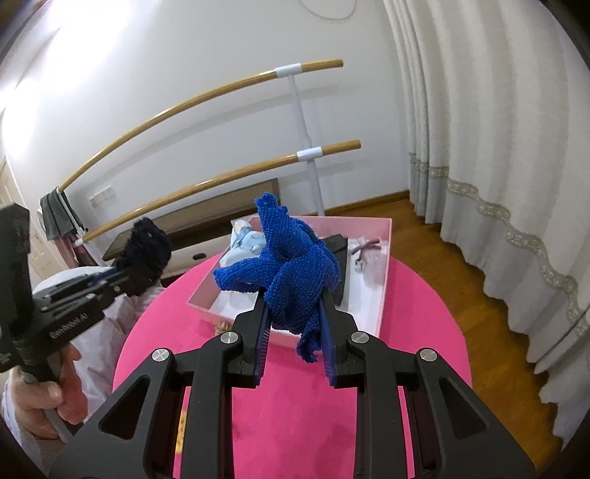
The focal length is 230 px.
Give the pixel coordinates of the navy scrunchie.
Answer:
(148,245)

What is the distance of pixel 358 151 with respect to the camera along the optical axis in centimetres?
151.6

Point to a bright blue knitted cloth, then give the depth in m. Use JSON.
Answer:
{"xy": [291, 265], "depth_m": 0.114}

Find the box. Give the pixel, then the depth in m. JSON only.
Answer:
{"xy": [384, 273], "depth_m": 0.320}

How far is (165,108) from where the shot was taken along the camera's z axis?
1139mm

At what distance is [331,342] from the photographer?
0.249ft

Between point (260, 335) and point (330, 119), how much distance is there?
1552 millimetres

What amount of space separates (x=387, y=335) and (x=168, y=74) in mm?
1650

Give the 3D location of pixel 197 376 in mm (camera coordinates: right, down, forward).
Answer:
(-29, 41, 57)

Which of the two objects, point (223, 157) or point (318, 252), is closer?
point (318, 252)

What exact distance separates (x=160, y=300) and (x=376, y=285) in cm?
43.2

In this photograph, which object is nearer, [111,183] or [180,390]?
[180,390]

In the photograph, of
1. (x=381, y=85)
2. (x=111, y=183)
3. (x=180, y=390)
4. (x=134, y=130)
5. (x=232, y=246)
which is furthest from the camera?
(x=111, y=183)

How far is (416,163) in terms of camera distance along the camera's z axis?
1.347m

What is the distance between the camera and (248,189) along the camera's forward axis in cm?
154.4

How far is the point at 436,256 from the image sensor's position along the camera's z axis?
123.4cm

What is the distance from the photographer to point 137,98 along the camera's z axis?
1042 millimetres

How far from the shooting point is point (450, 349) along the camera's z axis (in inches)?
8.62

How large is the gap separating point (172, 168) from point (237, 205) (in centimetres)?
59.3

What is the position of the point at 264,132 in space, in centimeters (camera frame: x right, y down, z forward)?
(-17.6, -71.0, 137.2)
